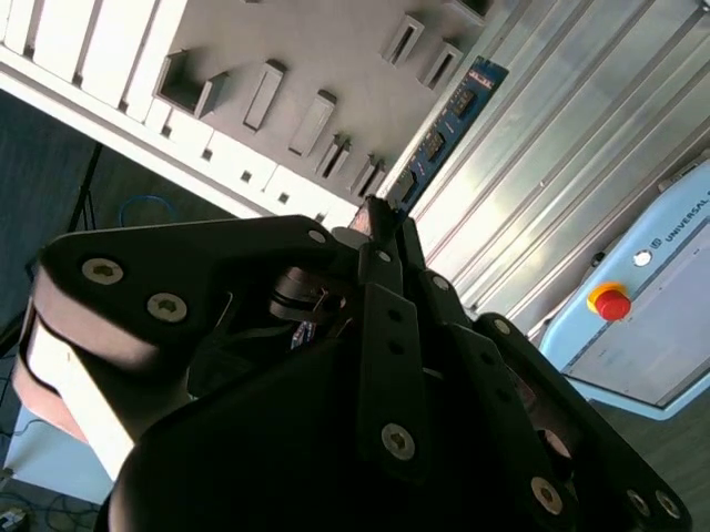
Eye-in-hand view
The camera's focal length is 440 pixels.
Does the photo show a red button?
Yes
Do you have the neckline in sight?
No
